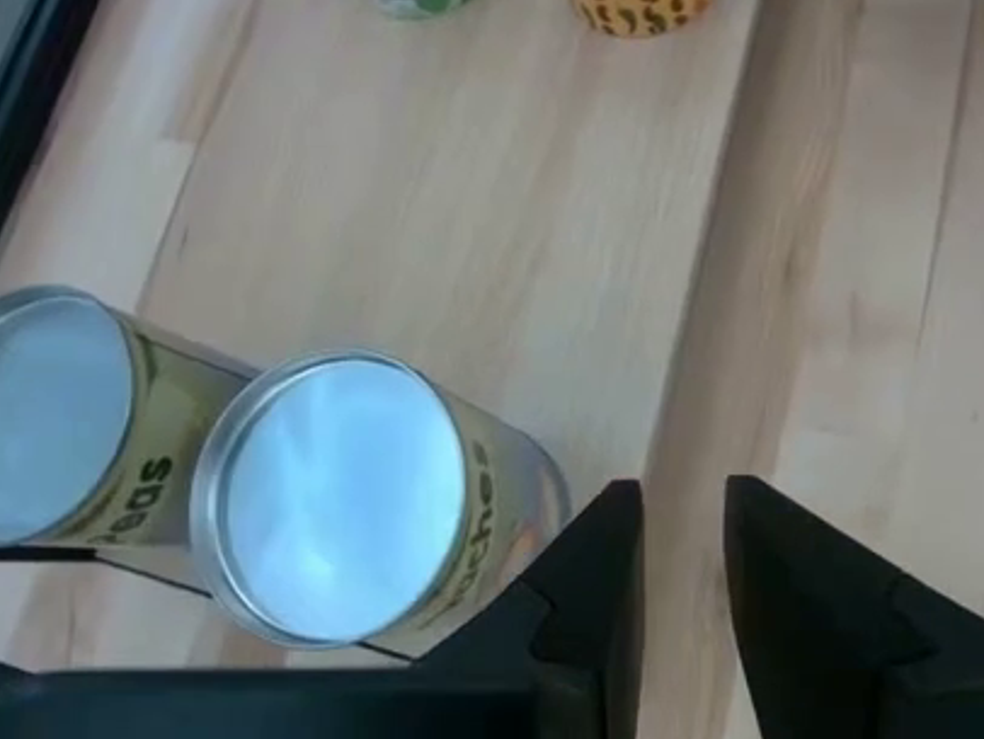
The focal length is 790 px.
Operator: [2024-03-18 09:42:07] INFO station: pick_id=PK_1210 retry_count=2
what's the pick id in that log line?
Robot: The pick id is PK_1210.
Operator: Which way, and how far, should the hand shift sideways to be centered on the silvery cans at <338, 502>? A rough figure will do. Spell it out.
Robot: seven centimetres to the left
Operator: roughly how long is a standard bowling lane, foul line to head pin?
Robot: 60 feet (about 18.3 m)
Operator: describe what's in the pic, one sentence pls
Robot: A wrist-camera view shows black gripper jaws next to two labelled metal-topped cans on a pale wooden surface, with a green-and-white item and an orange patterned item partly visible at the top edge.
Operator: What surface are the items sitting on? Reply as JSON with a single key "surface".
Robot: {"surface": "light wood"}
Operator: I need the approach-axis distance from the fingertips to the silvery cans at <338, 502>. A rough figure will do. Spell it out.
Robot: six centimetres
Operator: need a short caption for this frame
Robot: Gripper beside two cans on wood
